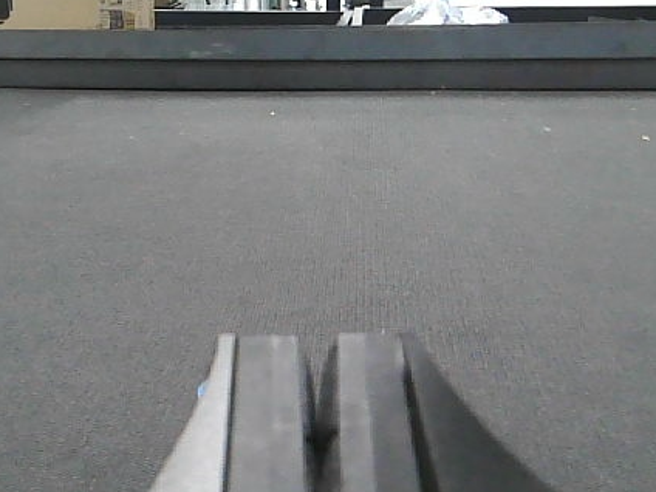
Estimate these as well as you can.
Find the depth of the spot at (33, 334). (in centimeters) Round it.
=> about 44 centimeters
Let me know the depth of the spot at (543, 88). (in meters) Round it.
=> about 0.95 meters
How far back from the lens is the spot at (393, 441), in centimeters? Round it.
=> about 9 centimeters
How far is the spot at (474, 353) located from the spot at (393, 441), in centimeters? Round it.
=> about 34 centimeters
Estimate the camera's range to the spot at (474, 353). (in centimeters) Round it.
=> about 42 centimeters
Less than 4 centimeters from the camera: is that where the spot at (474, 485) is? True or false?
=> false
